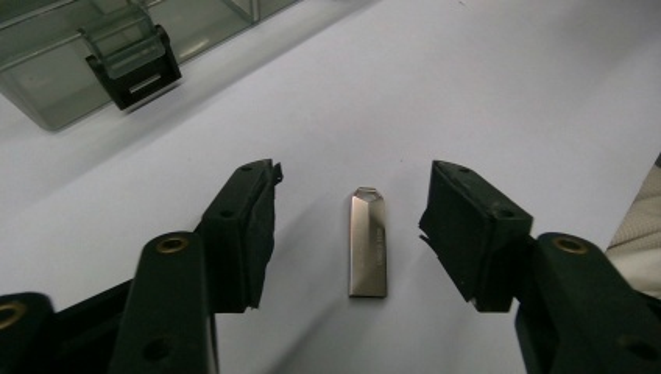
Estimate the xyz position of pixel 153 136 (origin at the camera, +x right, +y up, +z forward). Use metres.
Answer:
(-0.068, 0.019, 0.129)

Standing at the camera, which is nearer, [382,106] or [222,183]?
[222,183]

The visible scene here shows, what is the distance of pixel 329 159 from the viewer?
134 millimetres

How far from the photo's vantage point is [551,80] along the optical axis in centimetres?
17.0

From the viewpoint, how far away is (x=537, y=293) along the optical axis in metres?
0.067

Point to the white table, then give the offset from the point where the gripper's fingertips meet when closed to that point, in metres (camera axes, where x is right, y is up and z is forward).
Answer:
(484, 94), offset (0.063, 0.046, 0.048)

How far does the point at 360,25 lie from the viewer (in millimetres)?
169

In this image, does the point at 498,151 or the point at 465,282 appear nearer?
the point at 465,282

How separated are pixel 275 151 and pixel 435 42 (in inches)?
4.05

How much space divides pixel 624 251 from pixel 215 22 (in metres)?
0.190

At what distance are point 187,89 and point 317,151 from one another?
60 mm

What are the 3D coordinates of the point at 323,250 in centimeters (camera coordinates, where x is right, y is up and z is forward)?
(-0.2, -2.2, 11.7)

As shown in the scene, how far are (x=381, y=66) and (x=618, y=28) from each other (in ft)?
0.496

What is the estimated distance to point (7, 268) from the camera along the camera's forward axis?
10.3cm

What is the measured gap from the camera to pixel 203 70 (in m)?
0.145

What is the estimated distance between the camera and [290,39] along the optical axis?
15.9 centimetres

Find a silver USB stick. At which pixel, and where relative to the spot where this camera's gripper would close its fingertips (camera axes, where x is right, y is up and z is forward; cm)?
(368, 242), offset (0.3, -1.7, 0.7)

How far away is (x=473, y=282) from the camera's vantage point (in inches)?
2.95
